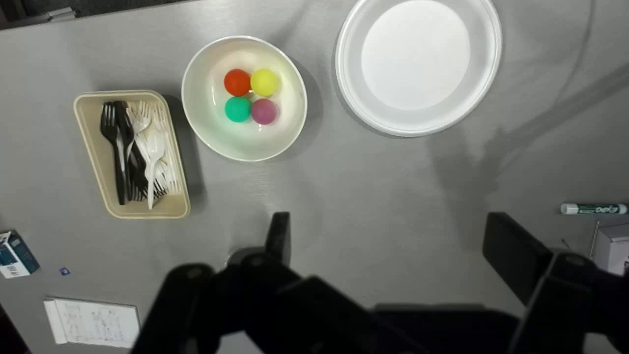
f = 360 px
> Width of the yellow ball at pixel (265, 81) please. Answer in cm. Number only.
4.0
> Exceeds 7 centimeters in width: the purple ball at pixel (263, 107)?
no
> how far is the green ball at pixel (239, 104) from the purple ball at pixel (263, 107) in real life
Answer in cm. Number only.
3.6
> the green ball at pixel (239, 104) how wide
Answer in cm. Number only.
3.8
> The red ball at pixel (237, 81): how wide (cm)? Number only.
3.7
